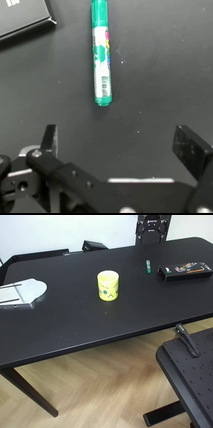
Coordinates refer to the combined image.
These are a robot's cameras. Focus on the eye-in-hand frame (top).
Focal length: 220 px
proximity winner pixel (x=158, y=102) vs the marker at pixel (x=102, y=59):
the marker at pixel (x=102, y=59)
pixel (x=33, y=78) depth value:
254mm
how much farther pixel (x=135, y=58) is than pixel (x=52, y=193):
162mm
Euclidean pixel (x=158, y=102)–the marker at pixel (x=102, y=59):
89mm
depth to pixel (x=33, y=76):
254mm
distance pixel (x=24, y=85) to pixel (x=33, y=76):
16mm
